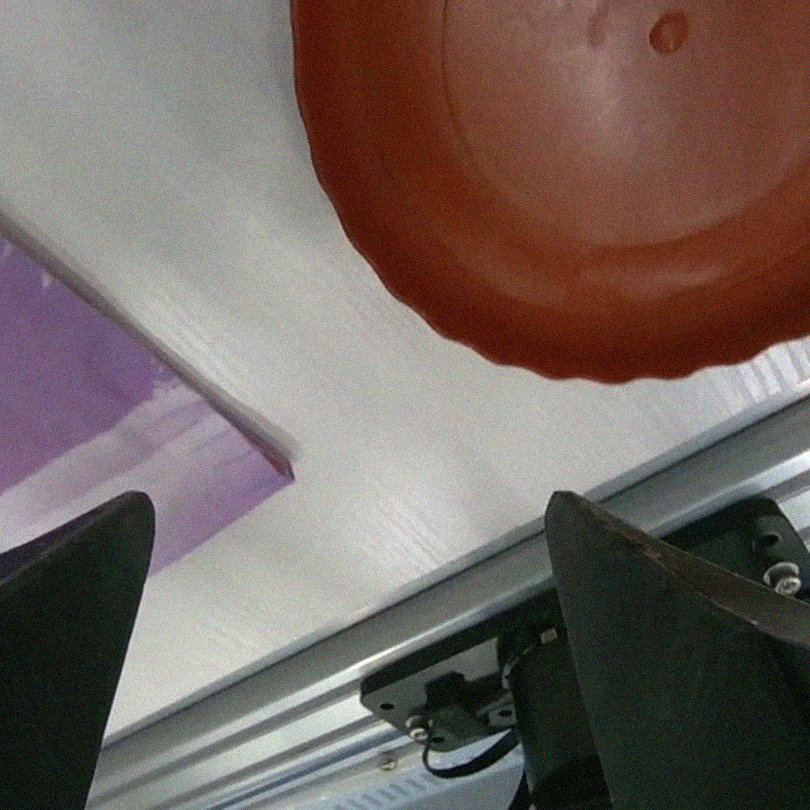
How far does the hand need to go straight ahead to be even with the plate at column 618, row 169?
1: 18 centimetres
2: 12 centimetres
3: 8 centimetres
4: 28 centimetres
3

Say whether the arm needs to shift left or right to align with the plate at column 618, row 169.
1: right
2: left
1

